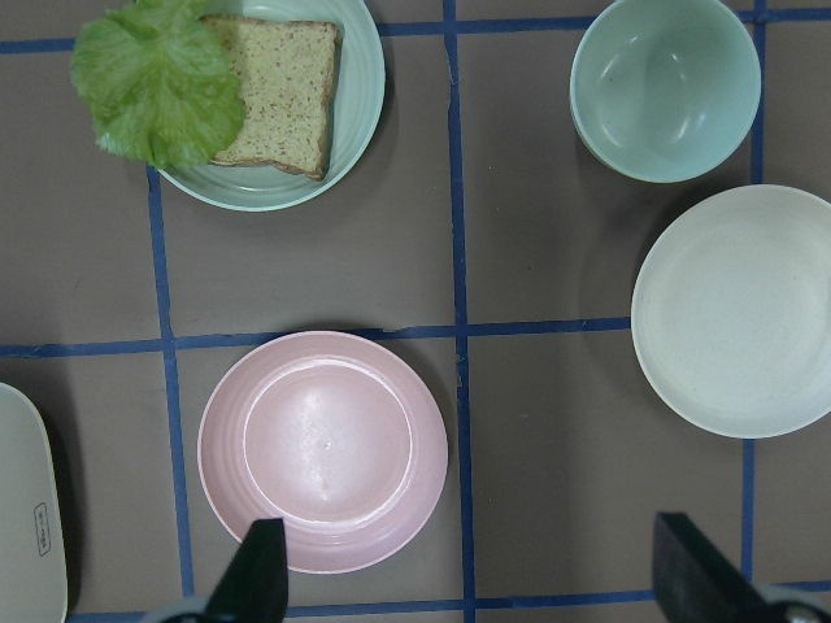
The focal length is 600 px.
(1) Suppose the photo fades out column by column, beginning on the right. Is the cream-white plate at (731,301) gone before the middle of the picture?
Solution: Yes.
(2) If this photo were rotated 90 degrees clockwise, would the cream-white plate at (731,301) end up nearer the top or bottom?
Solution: Bottom.
